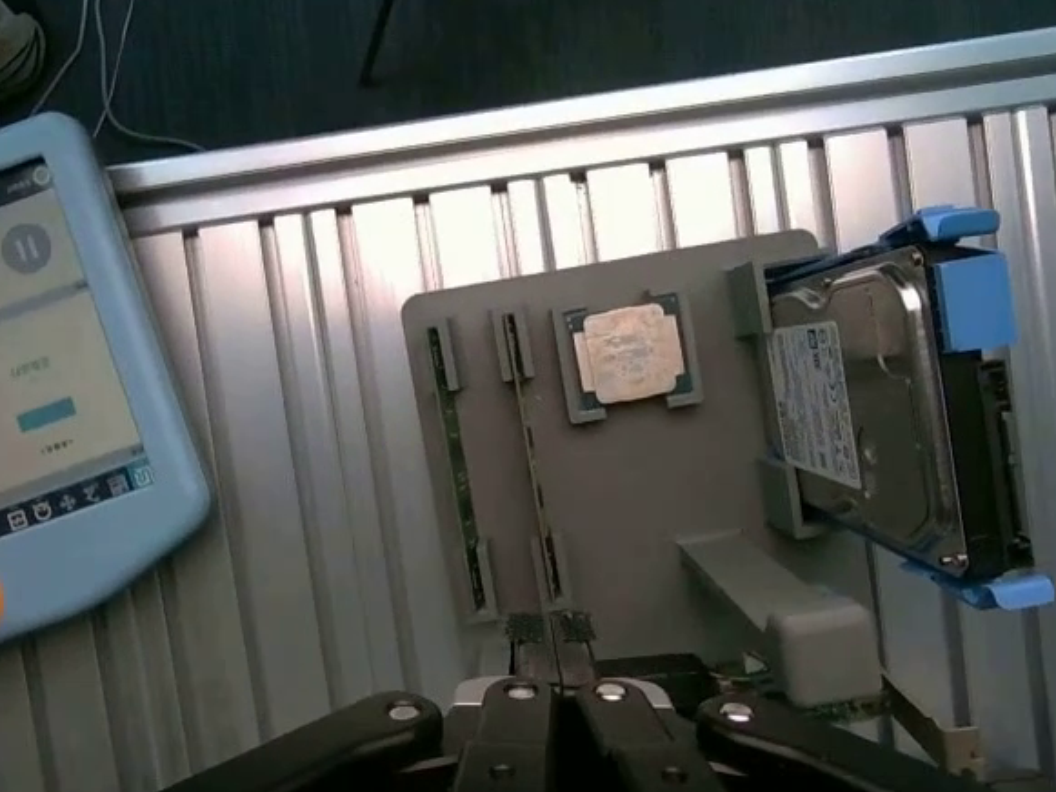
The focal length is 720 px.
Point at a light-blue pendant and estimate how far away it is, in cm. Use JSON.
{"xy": [29, 402], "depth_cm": 33.6}
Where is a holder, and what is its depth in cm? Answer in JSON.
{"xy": [720, 491], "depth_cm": 35.3}
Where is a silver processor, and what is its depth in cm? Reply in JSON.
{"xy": [624, 349], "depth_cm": 33.8}
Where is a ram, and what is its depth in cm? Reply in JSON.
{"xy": [531, 464], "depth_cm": 33.8}
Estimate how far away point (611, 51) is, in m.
1.15
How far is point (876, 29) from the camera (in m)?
1.15
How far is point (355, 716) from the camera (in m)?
0.10
